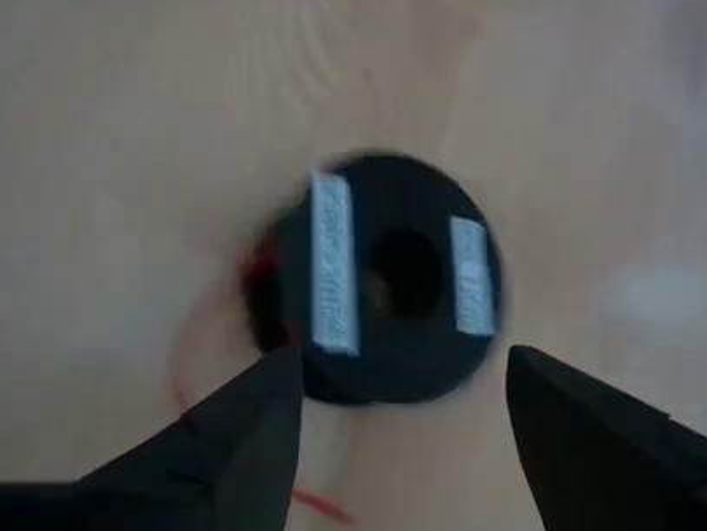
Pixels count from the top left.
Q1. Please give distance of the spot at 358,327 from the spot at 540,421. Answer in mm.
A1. 60mm

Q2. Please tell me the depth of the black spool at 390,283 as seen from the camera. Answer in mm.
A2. 156mm

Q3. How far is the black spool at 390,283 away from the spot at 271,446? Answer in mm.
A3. 84mm

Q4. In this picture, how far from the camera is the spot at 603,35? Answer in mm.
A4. 261mm

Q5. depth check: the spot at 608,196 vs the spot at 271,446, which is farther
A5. the spot at 608,196

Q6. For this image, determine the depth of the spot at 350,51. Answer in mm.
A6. 200mm

